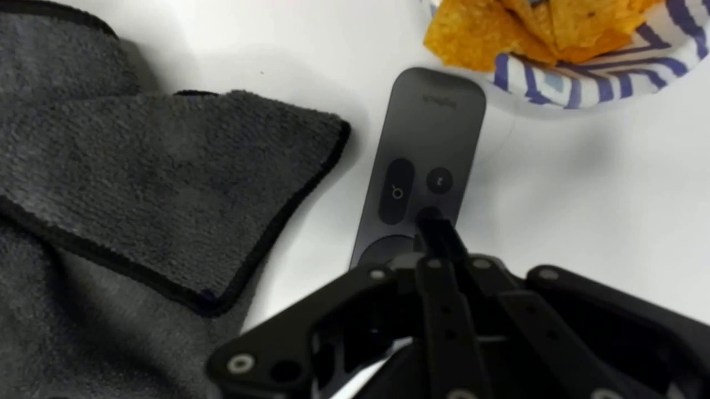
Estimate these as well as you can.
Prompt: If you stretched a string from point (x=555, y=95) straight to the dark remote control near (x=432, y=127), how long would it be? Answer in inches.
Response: 2.2

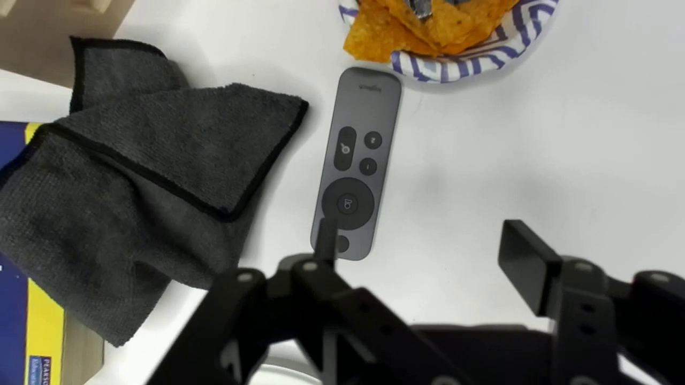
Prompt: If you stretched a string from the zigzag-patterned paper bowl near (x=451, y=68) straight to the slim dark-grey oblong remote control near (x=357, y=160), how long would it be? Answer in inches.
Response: 3.6

